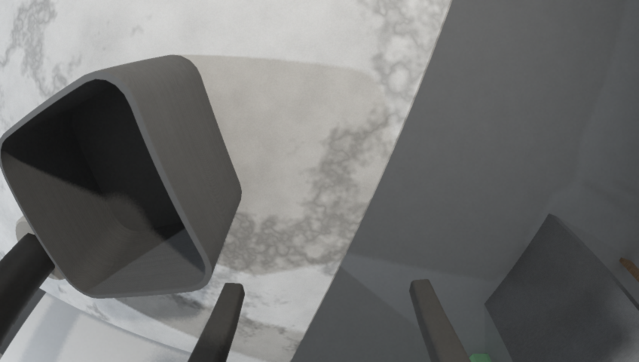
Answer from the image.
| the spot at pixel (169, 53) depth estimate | 18.4 centimetres |
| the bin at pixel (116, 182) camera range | 22.4 centimetres |
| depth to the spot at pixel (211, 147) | 19.0 centimetres |
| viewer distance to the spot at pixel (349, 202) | 23.9 centimetres |
